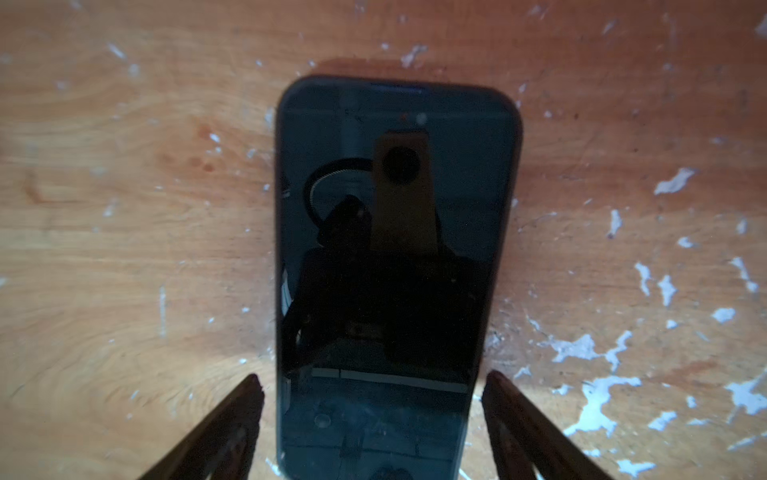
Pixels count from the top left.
gripper-frame offset to the phone at x=395, y=249? Report lengths in cm.
Right: 1 cm, up: 4 cm, forward: 2 cm.

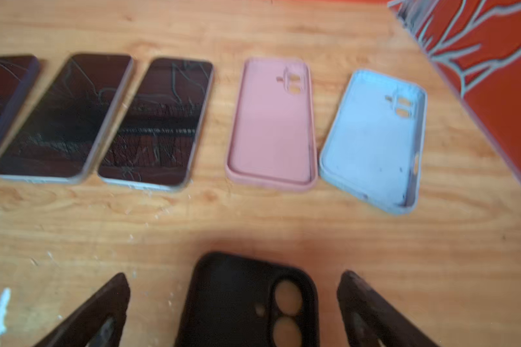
gripper-frame offset to the blue case at x=371, y=142? Report lengths in cm.
Right: 13 cm, up: 1 cm, forward: 12 cm.

